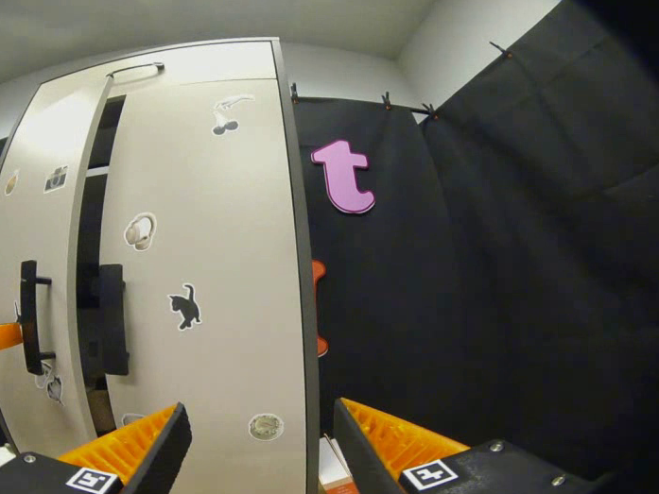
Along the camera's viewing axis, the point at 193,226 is 33.3 cm out.
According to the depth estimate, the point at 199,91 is 39.0 cm from the camera.
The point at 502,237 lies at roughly 75.5 cm from the camera.
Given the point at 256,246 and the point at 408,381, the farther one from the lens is the point at 408,381.
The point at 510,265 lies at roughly 72.7 cm from the camera.
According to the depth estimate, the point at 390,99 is 109.1 cm from the camera.
